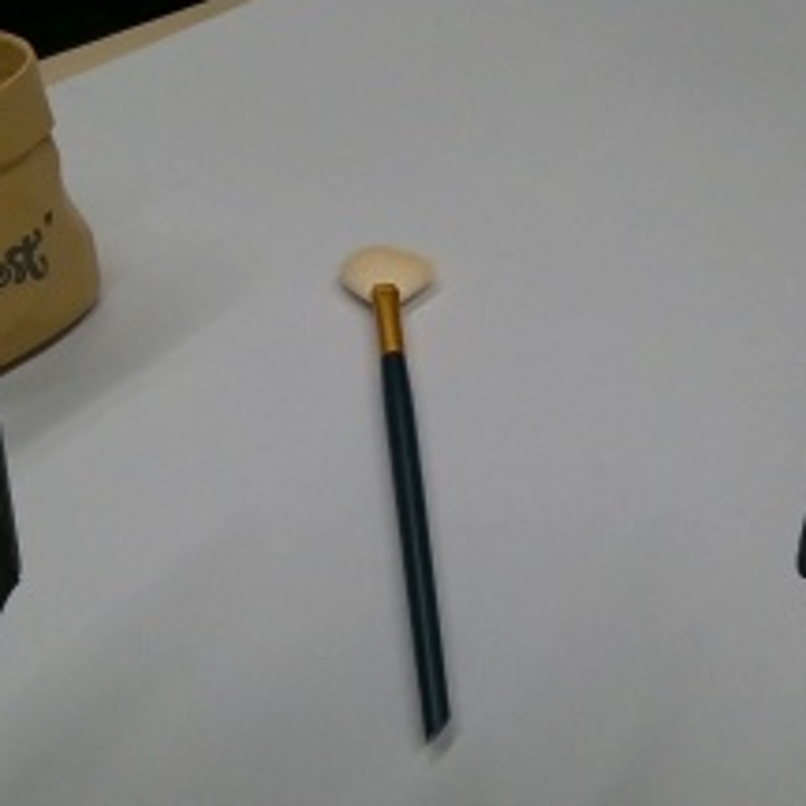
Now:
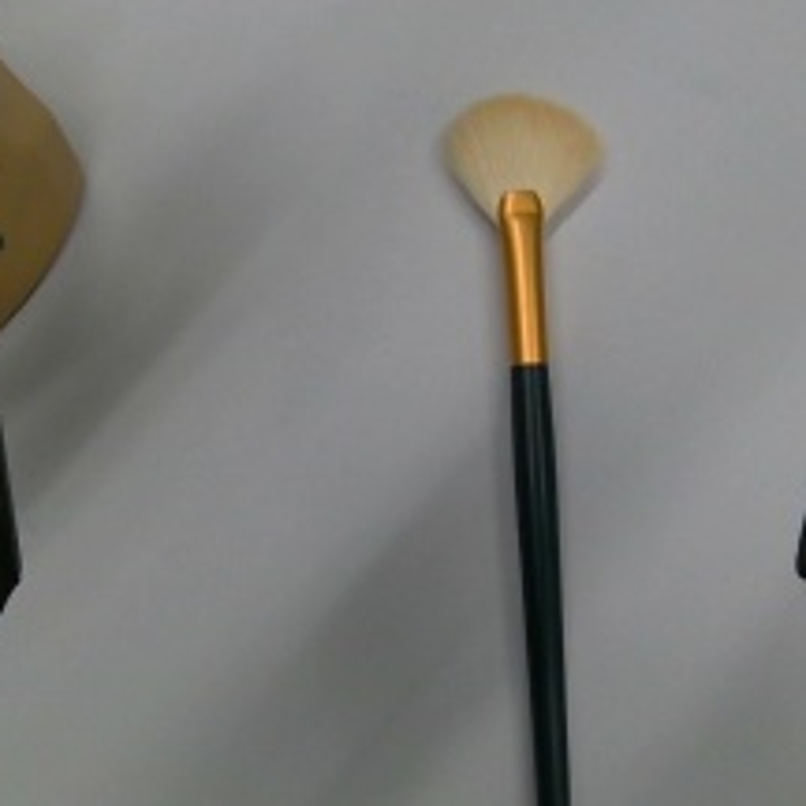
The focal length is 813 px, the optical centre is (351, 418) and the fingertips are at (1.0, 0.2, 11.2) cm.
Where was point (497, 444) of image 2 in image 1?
[375, 440]
